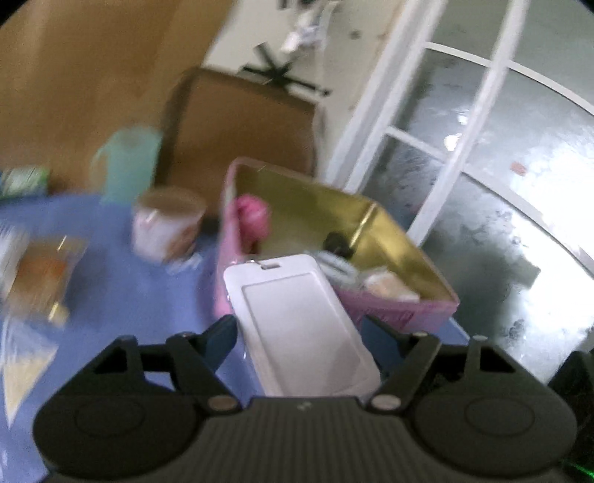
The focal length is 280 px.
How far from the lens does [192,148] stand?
43.1 cm

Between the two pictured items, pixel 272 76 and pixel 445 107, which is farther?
pixel 445 107

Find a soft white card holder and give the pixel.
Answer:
[300,327]

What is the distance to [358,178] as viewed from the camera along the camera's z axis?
71.6cm

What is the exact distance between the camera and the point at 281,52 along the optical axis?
44.0 cm

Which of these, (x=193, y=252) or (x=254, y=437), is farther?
(x=193, y=252)

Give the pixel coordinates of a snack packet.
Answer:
(45, 271)

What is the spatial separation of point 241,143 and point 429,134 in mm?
429

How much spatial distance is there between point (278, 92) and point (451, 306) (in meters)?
0.48

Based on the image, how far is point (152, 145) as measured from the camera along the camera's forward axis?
33.4 centimetres

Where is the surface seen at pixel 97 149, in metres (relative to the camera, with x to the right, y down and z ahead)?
(-0.346, -0.176, 0.342)

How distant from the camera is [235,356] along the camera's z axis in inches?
8.48

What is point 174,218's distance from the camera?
0.26 m

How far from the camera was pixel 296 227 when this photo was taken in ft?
1.56

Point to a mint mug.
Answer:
(126,164)

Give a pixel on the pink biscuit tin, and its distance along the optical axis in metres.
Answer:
[404, 308], 0.281 metres

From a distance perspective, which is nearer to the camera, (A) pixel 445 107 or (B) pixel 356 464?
(B) pixel 356 464

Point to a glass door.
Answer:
[482, 186]

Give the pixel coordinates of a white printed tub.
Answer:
(167, 223)

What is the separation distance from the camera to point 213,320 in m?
0.24

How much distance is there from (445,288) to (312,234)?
0.787 feet

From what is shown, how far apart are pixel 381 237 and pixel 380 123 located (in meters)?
0.33

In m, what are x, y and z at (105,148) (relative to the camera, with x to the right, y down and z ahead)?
(-0.279, -0.148, 0.293)
